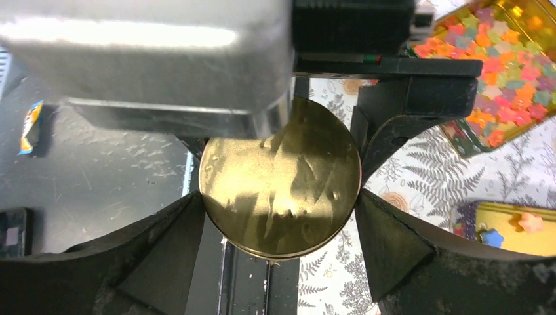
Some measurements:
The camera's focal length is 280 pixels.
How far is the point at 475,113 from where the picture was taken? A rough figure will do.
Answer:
0.37 m
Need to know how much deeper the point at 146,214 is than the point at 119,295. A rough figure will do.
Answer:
0.32 m
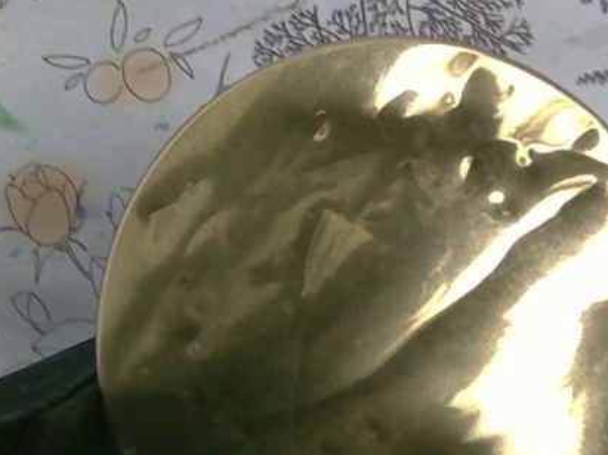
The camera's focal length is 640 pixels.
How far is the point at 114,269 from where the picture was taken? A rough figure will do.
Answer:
0.09 m
